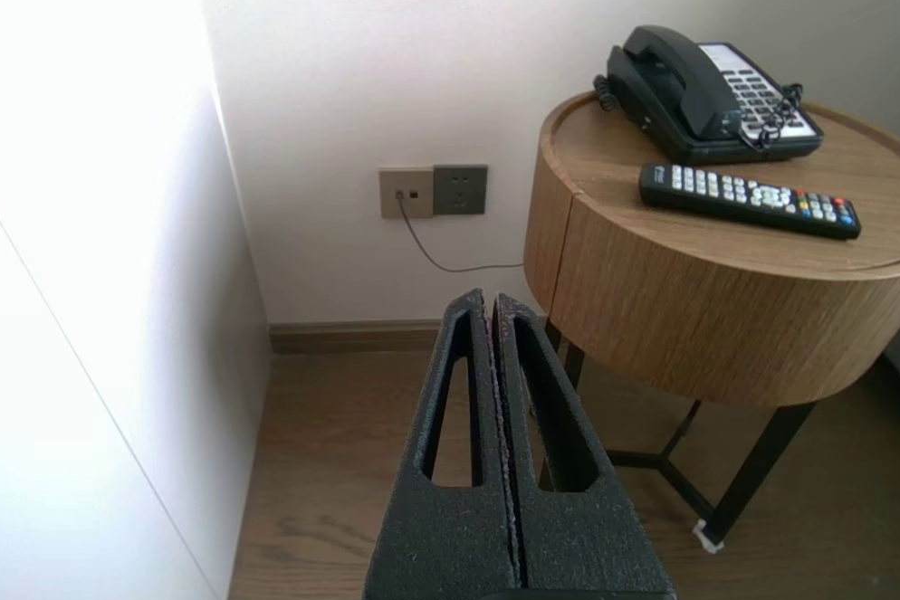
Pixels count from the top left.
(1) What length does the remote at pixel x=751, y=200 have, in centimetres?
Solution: about 17.8 cm
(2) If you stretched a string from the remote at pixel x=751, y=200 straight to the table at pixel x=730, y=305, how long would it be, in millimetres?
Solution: about 97 mm
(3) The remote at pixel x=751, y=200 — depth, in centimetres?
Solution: about 49.3 cm
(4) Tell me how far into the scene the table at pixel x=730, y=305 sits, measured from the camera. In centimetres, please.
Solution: about 46.9 cm
